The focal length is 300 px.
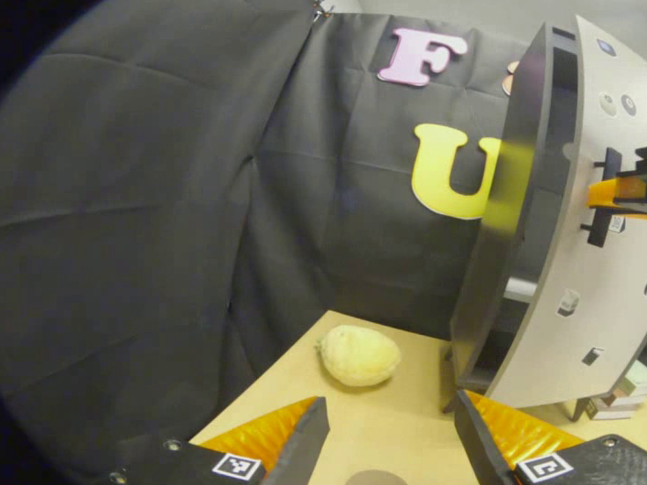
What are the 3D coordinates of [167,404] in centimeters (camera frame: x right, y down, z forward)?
(-58.6, 59.7, 75.8)

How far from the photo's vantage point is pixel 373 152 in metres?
0.89

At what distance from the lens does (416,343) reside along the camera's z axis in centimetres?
81.1

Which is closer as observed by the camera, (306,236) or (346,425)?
(346,425)

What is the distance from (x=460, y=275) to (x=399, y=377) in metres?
0.41

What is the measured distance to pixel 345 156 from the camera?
0.91m

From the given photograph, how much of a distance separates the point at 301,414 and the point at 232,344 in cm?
104.1

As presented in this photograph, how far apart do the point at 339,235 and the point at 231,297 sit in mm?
495

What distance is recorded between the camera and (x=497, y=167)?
63.1cm

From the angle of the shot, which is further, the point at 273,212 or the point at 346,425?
the point at 273,212

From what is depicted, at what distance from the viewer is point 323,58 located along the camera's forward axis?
882 mm

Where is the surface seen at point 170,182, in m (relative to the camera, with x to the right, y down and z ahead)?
(-0.428, -0.185, 0.712)

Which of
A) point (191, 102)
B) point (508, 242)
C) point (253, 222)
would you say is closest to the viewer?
point (508, 242)

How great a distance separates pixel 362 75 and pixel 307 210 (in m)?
0.58

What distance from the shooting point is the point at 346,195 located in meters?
0.92

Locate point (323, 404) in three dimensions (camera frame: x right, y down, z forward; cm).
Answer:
(-0.5, 10.2, 14.2)

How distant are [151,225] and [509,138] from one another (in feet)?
3.08

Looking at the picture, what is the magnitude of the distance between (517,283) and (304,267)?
0.68m

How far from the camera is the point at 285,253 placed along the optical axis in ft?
3.23

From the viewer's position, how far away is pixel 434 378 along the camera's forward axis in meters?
0.62

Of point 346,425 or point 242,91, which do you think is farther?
point 242,91

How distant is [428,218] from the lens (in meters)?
0.85

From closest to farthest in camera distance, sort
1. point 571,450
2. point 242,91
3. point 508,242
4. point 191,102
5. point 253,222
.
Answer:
point 571,450 < point 508,242 < point 191,102 < point 242,91 < point 253,222
